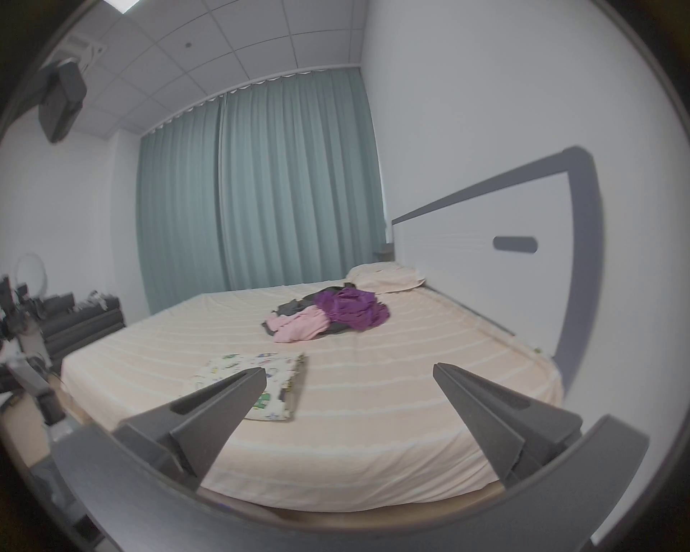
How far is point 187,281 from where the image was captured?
184.4 centimetres

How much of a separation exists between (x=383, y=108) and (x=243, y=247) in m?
1.91

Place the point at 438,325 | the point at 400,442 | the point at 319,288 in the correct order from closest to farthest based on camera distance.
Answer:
1. the point at 400,442
2. the point at 438,325
3. the point at 319,288

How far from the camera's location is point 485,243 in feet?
1.61

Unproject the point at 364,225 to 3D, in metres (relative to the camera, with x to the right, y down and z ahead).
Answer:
(0.215, -0.534, 1.914)

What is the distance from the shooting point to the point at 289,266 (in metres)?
1.89

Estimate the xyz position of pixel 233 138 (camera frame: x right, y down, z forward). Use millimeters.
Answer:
(-1271, -1571, 1620)

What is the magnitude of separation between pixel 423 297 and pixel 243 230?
6.025ft

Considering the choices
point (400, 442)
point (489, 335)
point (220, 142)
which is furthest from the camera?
point (220, 142)

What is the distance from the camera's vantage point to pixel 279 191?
1761 mm

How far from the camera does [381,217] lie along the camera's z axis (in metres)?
1.88

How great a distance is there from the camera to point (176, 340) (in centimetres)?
63.2

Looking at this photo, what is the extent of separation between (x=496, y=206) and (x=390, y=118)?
1274 millimetres

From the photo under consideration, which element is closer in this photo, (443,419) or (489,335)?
(443,419)

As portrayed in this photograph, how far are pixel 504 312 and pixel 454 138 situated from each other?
0.64 m

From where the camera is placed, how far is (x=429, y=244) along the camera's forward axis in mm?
913

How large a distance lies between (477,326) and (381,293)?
553 millimetres

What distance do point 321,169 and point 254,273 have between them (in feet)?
4.28

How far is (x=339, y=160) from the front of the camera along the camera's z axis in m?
1.75

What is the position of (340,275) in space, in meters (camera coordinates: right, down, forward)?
(-0.045, -0.010, 1.935)

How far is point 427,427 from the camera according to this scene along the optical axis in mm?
247

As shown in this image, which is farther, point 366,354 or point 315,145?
point 315,145

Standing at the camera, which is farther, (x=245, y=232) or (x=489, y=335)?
(x=245, y=232)
